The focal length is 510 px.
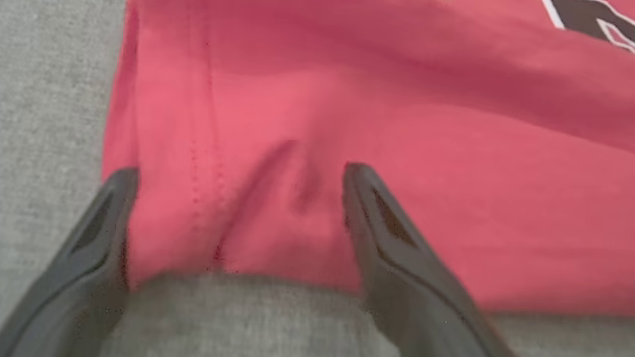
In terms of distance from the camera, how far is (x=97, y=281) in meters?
0.07

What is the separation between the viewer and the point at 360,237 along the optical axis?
0.09 m

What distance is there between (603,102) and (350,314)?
91 mm

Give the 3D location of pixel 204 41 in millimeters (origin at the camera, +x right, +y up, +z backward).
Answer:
(-26, 32, -116)

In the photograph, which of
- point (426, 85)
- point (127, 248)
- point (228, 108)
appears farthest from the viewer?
point (426, 85)

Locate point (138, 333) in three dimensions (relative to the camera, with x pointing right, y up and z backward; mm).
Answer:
(-32, -28, -90)

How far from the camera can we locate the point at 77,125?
0.11 meters

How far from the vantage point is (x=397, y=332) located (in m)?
0.09

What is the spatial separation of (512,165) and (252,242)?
66mm

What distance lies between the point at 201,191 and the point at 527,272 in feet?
0.23

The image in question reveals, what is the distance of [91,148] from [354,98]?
62 millimetres

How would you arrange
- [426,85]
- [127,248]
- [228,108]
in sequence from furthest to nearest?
[426,85] > [228,108] > [127,248]

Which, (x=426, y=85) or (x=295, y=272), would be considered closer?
(x=295, y=272)

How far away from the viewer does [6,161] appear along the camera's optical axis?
9.8 cm

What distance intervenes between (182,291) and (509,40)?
101 millimetres

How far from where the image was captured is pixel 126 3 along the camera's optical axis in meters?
0.13

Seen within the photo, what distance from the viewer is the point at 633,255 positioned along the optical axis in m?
0.12

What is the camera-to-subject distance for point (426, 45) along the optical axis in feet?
0.43

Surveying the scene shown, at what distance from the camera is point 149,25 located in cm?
11.3

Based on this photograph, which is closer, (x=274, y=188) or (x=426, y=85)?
(x=274, y=188)

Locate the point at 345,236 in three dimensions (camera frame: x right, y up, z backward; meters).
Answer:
(0.005, -0.011, -0.102)

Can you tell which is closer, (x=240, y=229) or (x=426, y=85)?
(x=240, y=229)
